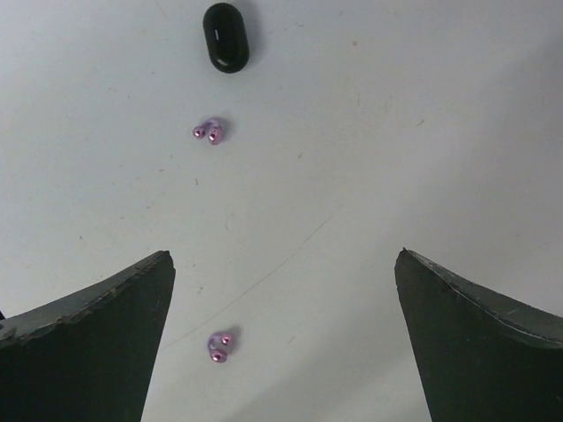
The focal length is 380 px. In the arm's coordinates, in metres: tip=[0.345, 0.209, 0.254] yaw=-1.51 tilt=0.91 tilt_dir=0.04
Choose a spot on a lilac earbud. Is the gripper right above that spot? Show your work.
Lilac earbud: pixel (220, 339)
Where the gripper would land: (279, 236)
Error right in the picture ≈ -0.059 m
Error up in the picture ≈ -0.105 m
Picture right, in the arm's axes = (cos(yaw), sin(yaw)) = (cos(-1.51), sin(-1.51)) = (0.061, -0.998)
Picture up, in the arm's axes = (-sin(yaw), cos(yaw)) = (0.998, 0.061)
Move = error right × picture right + error up × picture up = -0.059 × (0.061, -0.998) + (-0.105) × (0.998, 0.061) = (-0.108, 0.052) m
Target = tip + move = (0.345, 0.209) + (-0.108, 0.052) = (0.237, 0.261) m
Length of the move = √((-0.108)² + 0.052²) = 0.120 m
Lined up (within 0.02 m)? 0.120 ≥ 0.02, so no
